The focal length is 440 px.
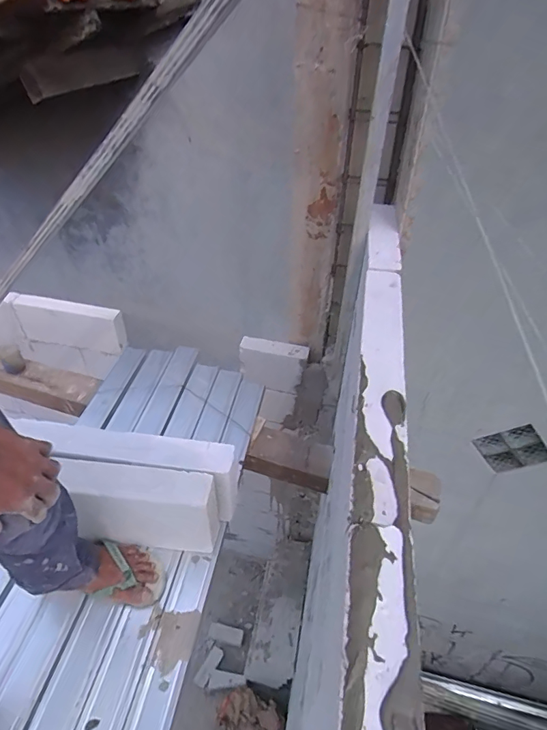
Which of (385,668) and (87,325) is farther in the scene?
(87,325)

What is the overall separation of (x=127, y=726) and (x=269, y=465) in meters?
0.603

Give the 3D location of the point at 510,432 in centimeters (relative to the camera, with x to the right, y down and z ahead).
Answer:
(125.3, 35.5, 230.9)

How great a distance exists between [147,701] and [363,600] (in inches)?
21.64

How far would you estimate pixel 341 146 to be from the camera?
113.4 centimetres

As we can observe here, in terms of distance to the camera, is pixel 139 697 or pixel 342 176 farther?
pixel 342 176

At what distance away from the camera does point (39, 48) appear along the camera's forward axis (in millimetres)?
1375

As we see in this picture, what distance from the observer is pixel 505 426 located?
7.598ft

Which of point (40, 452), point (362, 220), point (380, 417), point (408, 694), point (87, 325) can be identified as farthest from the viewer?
point (87, 325)

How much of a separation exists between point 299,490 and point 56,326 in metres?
1.306

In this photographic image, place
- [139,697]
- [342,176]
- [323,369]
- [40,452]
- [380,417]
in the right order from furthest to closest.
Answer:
1. [323,369]
2. [342,176]
3. [139,697]
4. [380,417]
5. [40,452]

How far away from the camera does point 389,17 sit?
2.694ft

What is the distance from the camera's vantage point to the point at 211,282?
2.170m

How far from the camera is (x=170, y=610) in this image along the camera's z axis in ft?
2.798

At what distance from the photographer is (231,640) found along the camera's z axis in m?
2.329

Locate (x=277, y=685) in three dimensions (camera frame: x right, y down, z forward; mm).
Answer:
(21, 1502, 2044)

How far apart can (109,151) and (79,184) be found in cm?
12.9

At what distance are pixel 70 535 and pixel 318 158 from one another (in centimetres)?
109.4

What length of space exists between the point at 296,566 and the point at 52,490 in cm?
178.2

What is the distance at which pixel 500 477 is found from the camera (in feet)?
8.199

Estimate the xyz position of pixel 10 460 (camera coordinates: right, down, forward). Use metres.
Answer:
(-0.298, 0.108, 0.495)

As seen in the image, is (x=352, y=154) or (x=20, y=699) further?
(x=352, y=154)

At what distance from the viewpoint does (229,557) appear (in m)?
2.643
